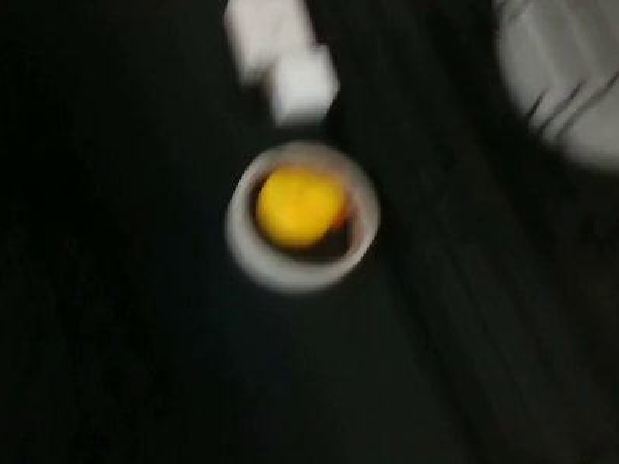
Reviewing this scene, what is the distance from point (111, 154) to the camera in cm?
58.6

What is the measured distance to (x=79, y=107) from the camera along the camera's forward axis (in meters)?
0.591

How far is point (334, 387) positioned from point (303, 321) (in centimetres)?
4.6

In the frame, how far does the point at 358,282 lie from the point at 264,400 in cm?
10.0

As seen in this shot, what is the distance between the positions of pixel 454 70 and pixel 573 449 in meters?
0.268

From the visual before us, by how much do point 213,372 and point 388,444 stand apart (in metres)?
0.117

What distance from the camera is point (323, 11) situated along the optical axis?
65.1 cm

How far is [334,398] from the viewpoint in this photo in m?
0.574

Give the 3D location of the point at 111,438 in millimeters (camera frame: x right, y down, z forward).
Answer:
(-114, 119, 529)

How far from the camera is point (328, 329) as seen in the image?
1.928 feet

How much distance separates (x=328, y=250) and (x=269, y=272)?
0.150ft

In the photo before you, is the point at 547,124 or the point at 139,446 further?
the point at 547,124

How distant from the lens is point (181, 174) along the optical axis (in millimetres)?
595

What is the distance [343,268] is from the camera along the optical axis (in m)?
0.591

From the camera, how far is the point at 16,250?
55.0 cm

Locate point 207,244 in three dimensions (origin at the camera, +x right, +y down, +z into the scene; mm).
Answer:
(-64, 8, 584)

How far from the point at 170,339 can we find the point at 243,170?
123 mm

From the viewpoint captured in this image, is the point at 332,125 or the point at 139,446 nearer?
the point at 139,446

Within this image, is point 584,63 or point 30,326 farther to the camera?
point 584,63

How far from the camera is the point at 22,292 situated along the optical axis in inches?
21.38

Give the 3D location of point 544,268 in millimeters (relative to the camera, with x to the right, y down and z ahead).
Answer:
(157, 25, 638)
